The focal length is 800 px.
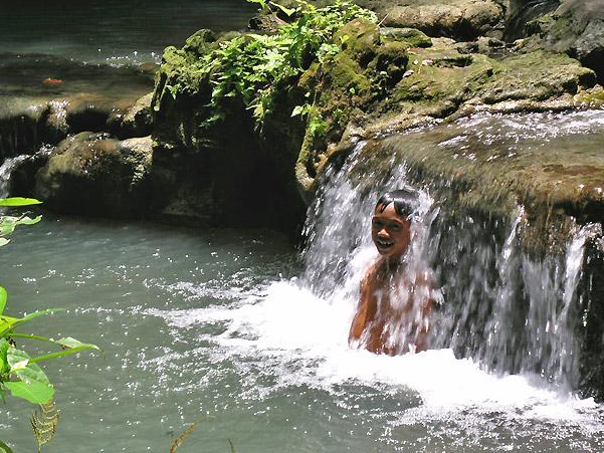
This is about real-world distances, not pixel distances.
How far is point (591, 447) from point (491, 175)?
1954 millimetres

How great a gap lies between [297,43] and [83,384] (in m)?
3.85

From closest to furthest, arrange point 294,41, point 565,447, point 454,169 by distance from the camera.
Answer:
1. point 565,447
2. point 454,169
3. point 294,41

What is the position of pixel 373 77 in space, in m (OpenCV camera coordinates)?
(0.62, -1.30, 7.03)

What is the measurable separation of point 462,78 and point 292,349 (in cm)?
291

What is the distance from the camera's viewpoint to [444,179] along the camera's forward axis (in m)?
5.57

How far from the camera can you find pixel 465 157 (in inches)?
222

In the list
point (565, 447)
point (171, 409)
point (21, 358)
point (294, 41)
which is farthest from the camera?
point (294, 41)

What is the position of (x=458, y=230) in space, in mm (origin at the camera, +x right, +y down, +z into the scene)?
(1047, 27, 5369)

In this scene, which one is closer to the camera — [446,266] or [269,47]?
[446,266]

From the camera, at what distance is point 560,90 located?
21.8ft

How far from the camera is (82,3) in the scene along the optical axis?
1911cm

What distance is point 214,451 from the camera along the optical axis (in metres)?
4.13

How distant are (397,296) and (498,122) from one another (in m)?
1.88

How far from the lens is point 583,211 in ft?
15.0

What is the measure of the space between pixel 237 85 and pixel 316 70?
1.06 m

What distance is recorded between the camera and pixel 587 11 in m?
7.76

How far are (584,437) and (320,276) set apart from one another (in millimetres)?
2969

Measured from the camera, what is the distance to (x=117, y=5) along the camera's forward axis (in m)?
18.8

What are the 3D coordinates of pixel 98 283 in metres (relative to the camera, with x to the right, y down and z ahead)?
(-1.74, 0.49, 6.91)

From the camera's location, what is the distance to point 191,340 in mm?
5647

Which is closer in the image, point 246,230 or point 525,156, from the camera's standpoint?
point 525,156

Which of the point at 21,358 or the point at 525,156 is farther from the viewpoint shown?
the point at 525,156
